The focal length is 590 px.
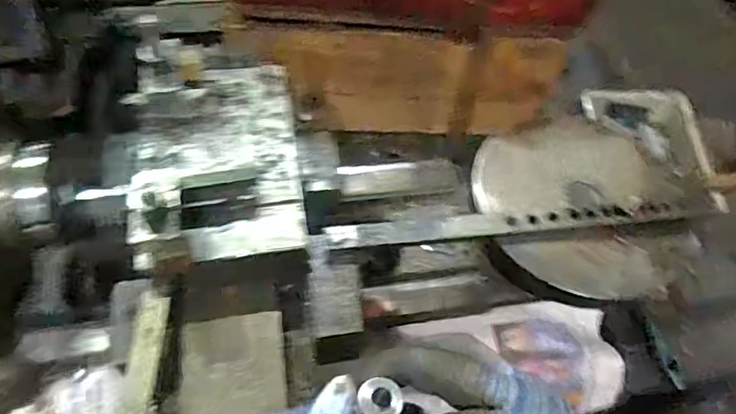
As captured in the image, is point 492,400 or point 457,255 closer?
point 492,400

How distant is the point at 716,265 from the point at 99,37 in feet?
5.325

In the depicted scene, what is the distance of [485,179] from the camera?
0.529 meters

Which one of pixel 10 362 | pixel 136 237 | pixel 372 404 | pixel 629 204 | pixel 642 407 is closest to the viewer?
pixel 372 404

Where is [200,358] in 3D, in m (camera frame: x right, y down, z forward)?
(-0.113, 0.103, 0.403)

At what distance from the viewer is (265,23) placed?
1.903 feet

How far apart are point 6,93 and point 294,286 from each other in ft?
1.082

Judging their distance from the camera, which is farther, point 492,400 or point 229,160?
point 229,160

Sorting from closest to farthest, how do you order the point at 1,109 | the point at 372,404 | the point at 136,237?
the point at 372,404 < the point at 136,237 < the point at 1,109

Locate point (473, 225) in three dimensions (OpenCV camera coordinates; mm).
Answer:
(85, 15, 481)

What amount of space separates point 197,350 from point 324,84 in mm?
354

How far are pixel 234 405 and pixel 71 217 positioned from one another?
10.52 inches

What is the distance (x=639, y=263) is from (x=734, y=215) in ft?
4.995

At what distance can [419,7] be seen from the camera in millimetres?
569

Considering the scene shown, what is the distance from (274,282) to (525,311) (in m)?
0.249

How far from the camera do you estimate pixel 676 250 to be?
498 mm

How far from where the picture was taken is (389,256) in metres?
0.507

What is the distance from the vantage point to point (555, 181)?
1.737 ft

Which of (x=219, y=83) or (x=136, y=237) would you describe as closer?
(x=136, y=237)

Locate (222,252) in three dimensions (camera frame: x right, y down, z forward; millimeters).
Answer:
(-99, 31, 405)

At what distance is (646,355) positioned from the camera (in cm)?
58.4

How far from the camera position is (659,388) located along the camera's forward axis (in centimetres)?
57.4

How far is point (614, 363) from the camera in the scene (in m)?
0.574
